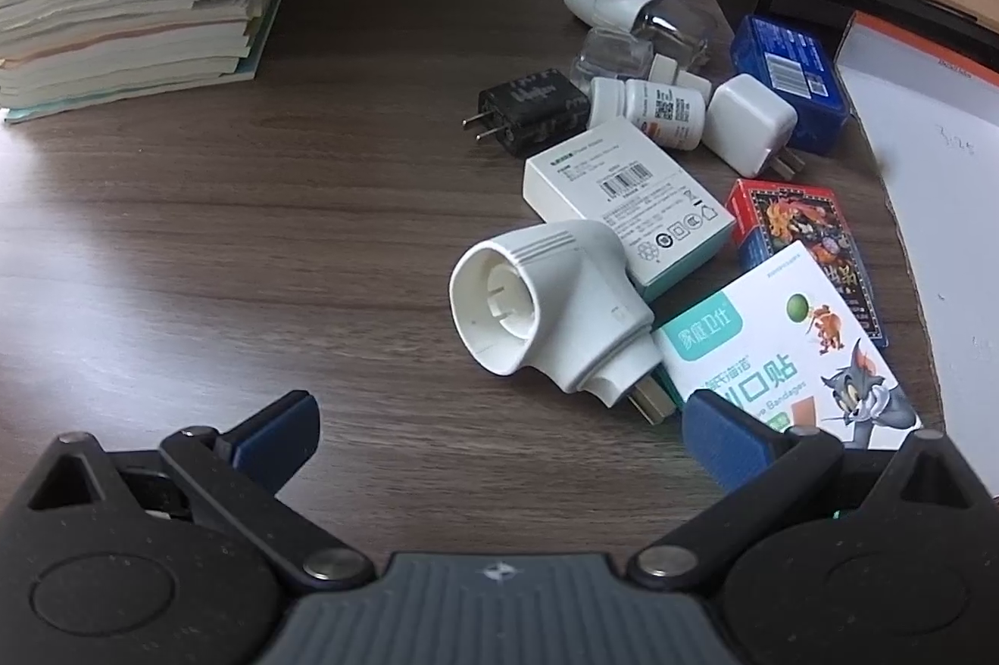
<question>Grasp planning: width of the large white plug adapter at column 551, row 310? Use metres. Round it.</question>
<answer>My estimate is 0.06 m.</answer>
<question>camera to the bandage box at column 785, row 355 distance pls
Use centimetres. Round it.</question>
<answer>I'd say 18 cm.</answer>
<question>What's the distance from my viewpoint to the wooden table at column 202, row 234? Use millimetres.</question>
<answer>Maybe 242 mm.</answer>
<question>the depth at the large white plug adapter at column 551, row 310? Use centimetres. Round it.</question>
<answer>The camera is 18 cm from the large white plug adapter at column 551, row 310.</answer>
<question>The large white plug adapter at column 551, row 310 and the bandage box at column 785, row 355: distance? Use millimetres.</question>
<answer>The distance is about 85 mm.</answer>
